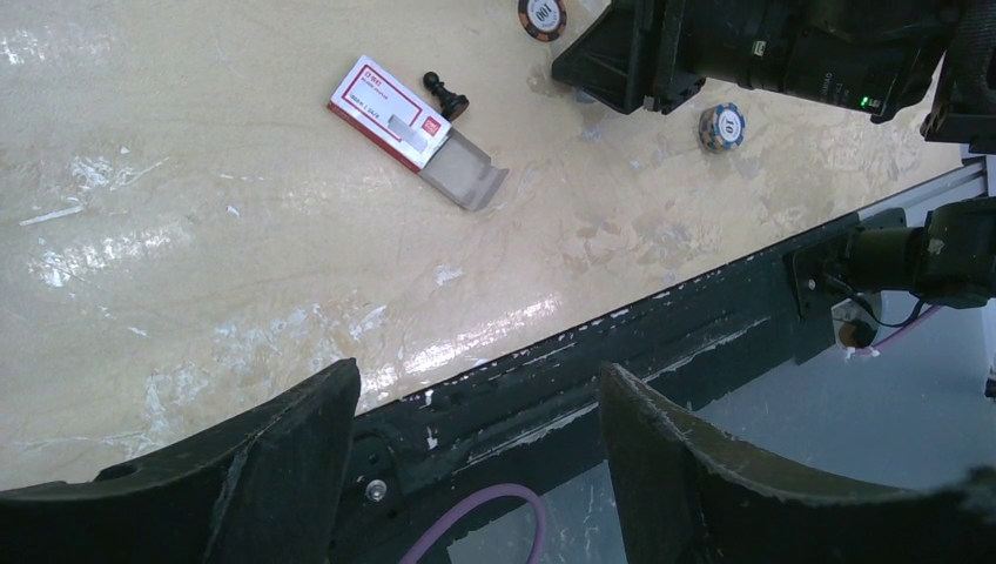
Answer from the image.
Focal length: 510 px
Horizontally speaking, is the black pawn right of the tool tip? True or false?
False
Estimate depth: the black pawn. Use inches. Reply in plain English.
The depth is 12.8 inches.
